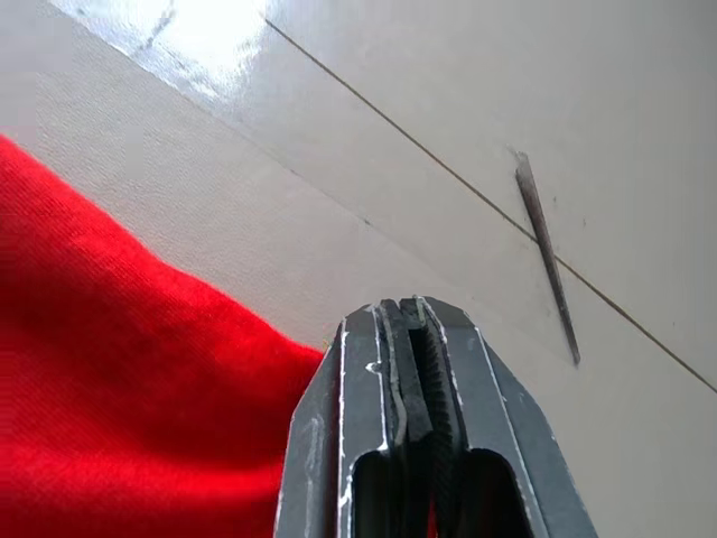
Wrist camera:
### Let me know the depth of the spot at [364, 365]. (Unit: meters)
0.070 meters

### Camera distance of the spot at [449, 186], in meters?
0.136 meters

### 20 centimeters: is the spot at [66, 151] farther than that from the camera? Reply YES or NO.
NO

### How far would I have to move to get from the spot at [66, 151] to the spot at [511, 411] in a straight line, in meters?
0.095 meters

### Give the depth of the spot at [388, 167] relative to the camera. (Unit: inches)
5.0 inches

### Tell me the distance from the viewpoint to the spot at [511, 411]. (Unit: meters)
0.062 meters

